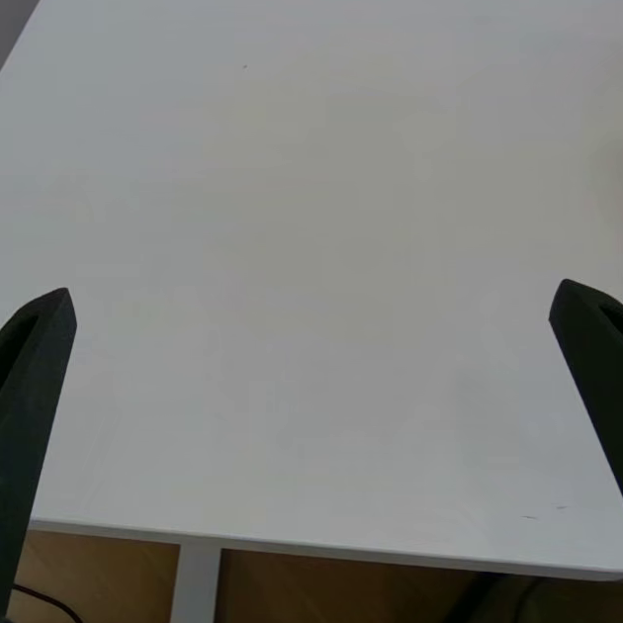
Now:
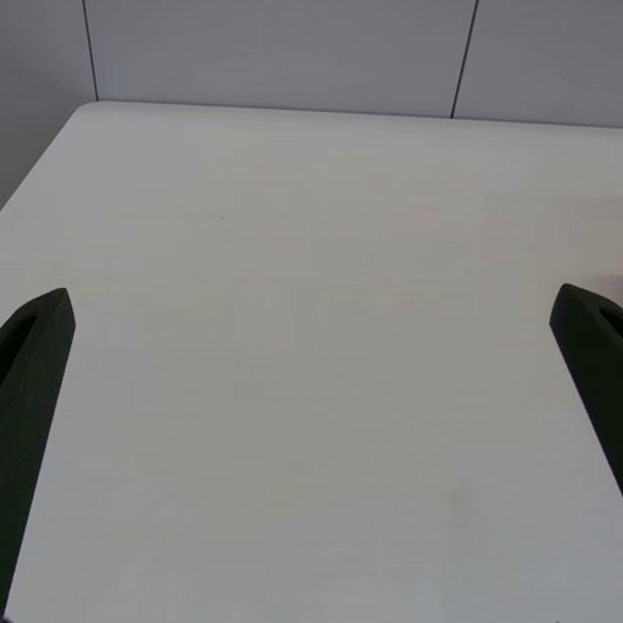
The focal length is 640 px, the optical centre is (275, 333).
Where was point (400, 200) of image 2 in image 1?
[443, 45]
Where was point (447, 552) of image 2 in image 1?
[461, 437]
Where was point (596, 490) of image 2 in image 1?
hidden
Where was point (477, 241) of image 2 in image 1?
[523, 98]
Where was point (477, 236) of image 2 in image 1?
[524, 91]
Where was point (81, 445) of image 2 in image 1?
[107, 323]
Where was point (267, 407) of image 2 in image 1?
[291, 286]
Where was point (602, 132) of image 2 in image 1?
out of view
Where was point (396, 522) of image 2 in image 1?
[414, 407]
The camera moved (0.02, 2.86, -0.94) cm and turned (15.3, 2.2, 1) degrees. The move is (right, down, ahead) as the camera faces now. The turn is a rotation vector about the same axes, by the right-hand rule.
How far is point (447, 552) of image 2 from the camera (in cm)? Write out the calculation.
Match in image 1: (461, 437)
Lens distortion: small
With the camera's turn undone = (461, 437) rotated by (-15.3, -2.2, -1) degrees = (452, 619)
Shift in y = 619 - 552 = 67 px
Pixels from centre = 619 - 333 = 286 px
Depth = (focal length × move down - pixels from centre × move ahead) / shift = (640 × 2.86 - 286 × (-0.94)) / 67 = (1830.4 - (-268.84)) / 67 = 2099.24 / 67 = 31.3 cm
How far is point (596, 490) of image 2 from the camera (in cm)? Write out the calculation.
Match in image 1: hidden, so can't triangulate
Depth by eye ≈ 34.6 cm
